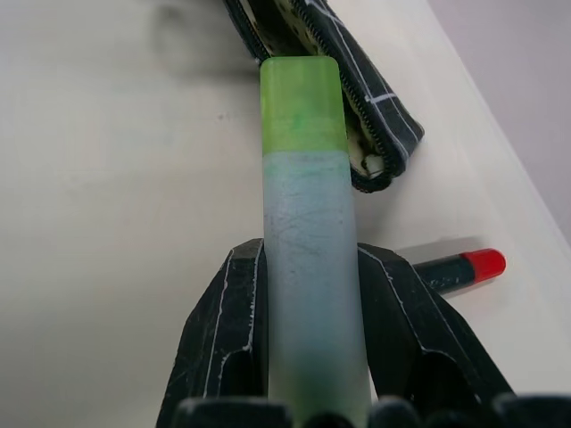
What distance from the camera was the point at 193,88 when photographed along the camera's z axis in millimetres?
166

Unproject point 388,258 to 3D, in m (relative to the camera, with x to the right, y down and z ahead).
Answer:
(0.025, 0.010, 0.081)

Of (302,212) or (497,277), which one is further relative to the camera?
(497,277)

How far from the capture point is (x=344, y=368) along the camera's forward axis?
75 millimetres

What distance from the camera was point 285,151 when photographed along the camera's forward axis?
0.091 meters

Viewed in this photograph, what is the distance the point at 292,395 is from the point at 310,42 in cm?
11.4

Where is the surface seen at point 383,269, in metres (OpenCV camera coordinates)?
(0.022, 0.012, 0.076)

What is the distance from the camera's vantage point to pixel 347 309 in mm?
79

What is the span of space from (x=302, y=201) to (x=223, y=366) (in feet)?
0.140

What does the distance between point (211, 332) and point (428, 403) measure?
0.134 feet

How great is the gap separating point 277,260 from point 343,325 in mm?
21

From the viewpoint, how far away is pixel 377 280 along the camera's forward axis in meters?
0.077

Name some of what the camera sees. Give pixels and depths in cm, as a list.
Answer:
- highlighter [303, 233]: 8.3 cm

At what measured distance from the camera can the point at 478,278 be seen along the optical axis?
188 millimetres

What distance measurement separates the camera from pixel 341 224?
3.34 inches

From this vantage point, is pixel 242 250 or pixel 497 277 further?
pixel 497 277

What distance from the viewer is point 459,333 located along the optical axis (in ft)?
0.201
